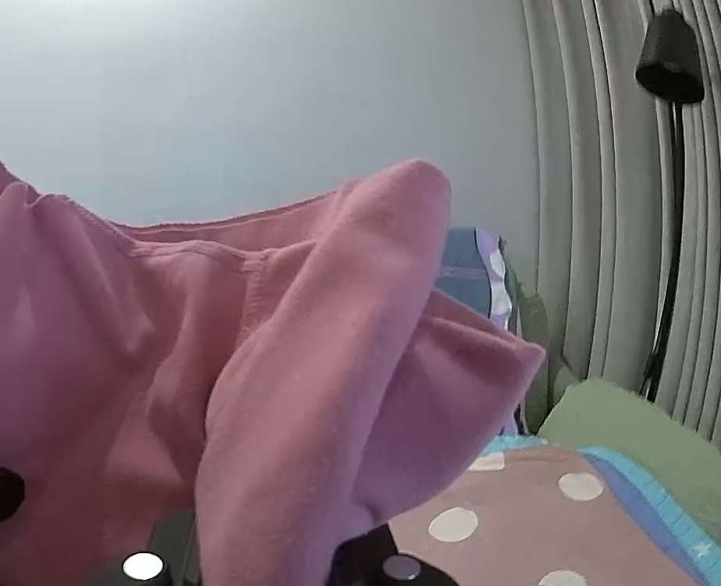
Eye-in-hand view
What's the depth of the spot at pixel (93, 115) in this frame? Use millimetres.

About 1059 millimetres.

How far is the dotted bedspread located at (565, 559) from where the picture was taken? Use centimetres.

I'd say 47.3 centimetres.

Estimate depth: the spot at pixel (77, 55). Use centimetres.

I'd estimate 103.0 centimetres.

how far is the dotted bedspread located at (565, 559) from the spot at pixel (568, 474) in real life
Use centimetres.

Straight line: 16.1 centimetres.

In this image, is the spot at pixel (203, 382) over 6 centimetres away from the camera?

yes

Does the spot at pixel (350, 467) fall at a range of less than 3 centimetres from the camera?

no

